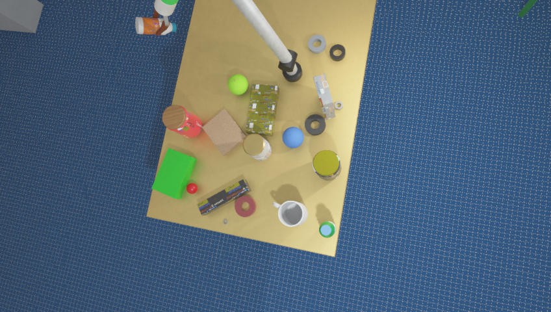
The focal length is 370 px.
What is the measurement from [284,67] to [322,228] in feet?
1.725

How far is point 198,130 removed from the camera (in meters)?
1.329

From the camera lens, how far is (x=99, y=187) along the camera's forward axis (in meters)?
2.097

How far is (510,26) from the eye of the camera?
1.778m

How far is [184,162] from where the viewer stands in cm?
129.8

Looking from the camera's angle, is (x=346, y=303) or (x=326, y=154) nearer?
(x=326, y=154)

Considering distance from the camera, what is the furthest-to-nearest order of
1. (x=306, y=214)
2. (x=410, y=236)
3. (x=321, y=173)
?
(x=410, y=236) → (x=306, y=214) → (x=321, y=173)

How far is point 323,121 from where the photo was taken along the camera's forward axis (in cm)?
124.5

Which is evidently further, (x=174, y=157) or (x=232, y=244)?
(x=232, y=244)

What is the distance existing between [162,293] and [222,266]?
0.357 meters

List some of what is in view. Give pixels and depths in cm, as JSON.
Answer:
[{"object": "jar", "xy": [182, 121], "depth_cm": 121.3}, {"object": "ball", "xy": [293, 137], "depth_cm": 120.3}, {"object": "box", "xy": [223, 197], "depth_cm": 125.5}]

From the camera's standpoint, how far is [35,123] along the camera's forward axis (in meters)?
2.259

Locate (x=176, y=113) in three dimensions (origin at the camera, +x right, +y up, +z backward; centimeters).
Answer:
(-32.9, 14.2, -122.2)

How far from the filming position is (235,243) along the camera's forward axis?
1.884 metres

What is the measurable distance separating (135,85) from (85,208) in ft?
2.496

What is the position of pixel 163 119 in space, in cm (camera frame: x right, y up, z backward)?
(-37.5, 12.3, -122.8)

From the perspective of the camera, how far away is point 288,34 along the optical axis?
1343mm

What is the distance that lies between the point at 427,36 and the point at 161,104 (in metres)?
1.471
